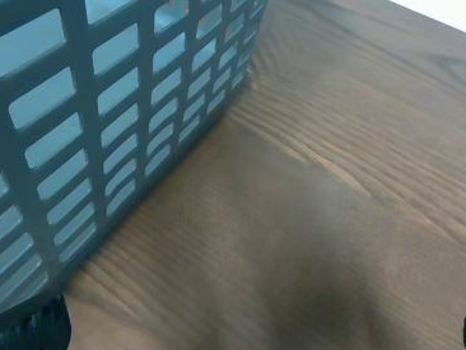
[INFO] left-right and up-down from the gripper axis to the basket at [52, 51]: 6.7 centimeters to the left, 4.8 centimeters up.
